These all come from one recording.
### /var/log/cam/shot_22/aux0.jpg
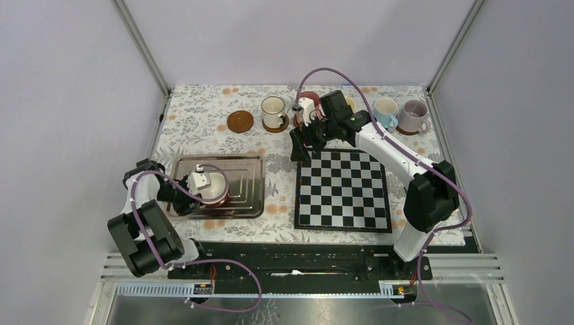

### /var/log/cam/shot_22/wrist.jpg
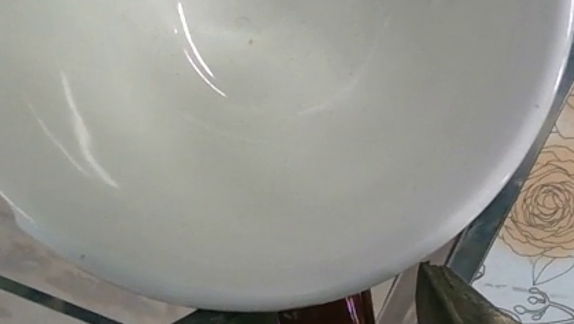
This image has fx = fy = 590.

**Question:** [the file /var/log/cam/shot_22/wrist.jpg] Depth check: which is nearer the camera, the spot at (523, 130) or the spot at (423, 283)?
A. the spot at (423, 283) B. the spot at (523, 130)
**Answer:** B.

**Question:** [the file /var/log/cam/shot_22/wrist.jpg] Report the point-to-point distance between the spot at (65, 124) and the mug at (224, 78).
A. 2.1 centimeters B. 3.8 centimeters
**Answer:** B.

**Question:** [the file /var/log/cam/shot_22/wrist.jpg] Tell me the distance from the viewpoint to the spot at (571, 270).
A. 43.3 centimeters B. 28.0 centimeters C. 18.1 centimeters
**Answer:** C.

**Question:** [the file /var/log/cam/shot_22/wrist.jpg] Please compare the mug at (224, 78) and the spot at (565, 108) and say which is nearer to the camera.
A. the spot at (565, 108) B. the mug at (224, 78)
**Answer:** B.

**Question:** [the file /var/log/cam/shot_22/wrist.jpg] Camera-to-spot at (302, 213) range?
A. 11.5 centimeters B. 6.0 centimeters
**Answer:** A.

